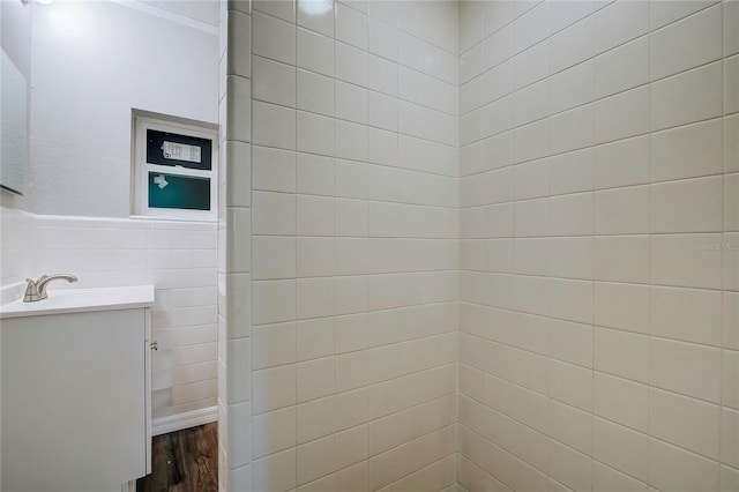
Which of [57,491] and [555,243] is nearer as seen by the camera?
[555,243]

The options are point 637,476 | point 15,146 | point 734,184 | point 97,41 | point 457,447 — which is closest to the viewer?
point 734,184

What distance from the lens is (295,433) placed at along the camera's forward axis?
91cm

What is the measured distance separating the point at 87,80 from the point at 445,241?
2358 mm

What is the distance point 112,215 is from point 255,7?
1814 millimetres

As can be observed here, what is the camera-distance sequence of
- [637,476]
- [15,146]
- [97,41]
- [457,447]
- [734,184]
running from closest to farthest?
[734,184] → [637,476] → [457,447] → [15,146] → [97,41]

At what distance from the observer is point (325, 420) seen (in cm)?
97

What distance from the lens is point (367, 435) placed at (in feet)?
3.43

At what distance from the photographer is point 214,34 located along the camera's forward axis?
234cm

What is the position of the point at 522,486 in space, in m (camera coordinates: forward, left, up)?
(1.04, -0.50, -0.78)

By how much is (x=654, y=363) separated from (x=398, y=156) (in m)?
0.90

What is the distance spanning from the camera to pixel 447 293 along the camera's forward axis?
124cm

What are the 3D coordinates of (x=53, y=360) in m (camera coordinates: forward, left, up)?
(1.35, 1.34, -0.49)

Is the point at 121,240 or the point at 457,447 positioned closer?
the point at 457,447

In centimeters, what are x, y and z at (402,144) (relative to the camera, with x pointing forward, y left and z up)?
(112, -12, 36)

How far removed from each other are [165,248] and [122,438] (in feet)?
3.72

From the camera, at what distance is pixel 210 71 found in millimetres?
2311

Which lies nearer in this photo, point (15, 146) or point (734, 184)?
point (734, 184)

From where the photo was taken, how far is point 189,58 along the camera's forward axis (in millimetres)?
2244

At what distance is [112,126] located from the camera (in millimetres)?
2008

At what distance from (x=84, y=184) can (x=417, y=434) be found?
233cm

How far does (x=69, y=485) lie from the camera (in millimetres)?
1373

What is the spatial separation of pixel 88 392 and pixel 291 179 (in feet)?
4.63
